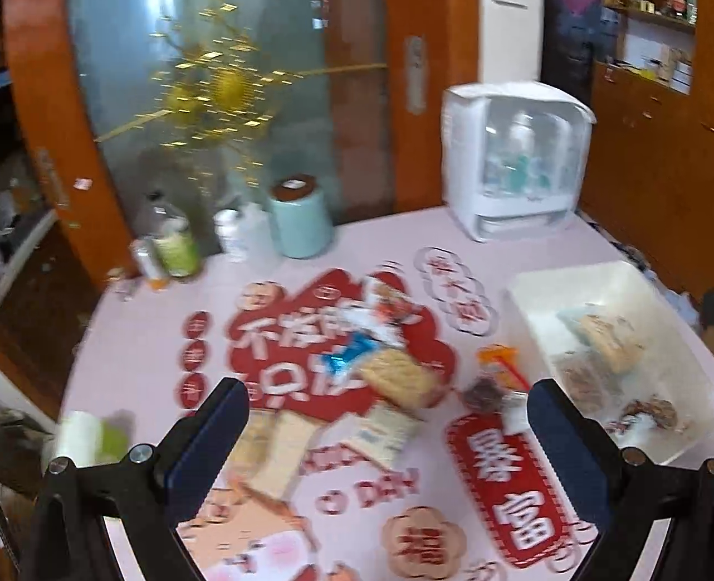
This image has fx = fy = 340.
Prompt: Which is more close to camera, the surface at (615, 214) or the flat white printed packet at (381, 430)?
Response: The flat white printed packet at (381, 430), by the look of it.

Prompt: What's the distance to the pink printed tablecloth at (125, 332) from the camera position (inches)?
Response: Estimated at 21.9 in.

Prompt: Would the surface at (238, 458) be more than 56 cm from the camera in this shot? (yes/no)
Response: no

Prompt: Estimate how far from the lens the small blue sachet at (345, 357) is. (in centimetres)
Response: Around 45.3 cm.

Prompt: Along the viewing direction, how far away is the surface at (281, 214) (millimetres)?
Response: It's roughly 593 mm from the lens.

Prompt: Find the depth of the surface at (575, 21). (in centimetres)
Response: Depth: 168.5 cm.

